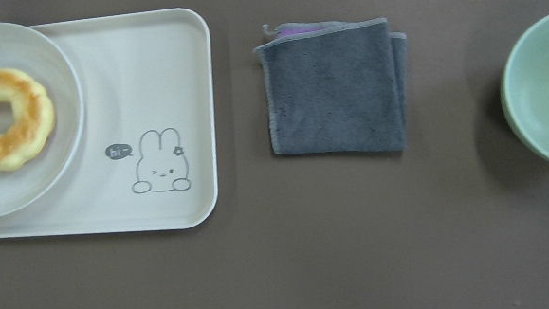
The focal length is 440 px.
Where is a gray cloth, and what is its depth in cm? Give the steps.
Pixel: (335, 74)
Edge pixels: (266, 88), (404, 84)
Apparent span = sqrt((404 - 266)**2 + (88 - 84)**2) = 138 px
Real span ~ 13.1 cm
Distance from the camera = focal length * real span / apparent span = 440 * 13.1 / 138 = 41.8 cm
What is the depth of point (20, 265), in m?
0.442
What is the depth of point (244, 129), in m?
0.431
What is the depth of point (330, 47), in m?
0.422
